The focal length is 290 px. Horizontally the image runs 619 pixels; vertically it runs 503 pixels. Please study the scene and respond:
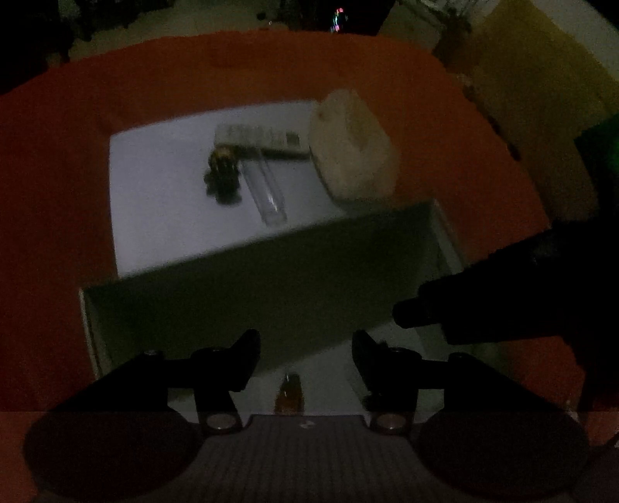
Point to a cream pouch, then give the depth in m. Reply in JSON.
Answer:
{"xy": [352, 151], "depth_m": 0.349}

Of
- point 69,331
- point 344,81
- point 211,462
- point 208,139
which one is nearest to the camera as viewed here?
point 211,462

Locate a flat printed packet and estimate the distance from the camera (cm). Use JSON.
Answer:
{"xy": [259, 139], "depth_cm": 35.7}

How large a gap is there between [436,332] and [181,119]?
47.3 cm

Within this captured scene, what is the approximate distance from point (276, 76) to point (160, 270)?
20.57 inches

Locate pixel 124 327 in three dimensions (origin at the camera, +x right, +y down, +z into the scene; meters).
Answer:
(-0.187, 0.055, 0.245)

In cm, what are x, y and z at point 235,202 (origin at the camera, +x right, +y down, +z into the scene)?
(-9.2, -8.6, 33.7)

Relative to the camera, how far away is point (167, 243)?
29.8cm

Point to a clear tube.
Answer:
(267,190)

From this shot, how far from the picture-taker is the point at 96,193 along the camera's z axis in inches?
12.69

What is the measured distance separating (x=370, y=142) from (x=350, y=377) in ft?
0.93

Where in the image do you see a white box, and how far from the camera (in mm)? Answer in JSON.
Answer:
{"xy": [252, 290], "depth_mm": 330}

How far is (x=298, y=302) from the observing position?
34.2 cm

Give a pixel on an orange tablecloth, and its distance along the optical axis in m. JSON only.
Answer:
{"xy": [271, 66], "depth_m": 0.524}

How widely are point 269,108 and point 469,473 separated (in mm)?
492

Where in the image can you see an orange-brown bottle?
(288, 395)

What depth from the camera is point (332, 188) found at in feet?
1.17

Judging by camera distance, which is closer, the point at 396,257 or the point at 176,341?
the point at 176,341

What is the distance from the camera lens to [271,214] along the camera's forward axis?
13.42 inches

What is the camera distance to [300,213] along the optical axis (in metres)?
0.35

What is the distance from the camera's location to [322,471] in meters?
0.05

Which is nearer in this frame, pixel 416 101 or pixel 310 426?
pixel 310 426

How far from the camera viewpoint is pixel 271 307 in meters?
0.33
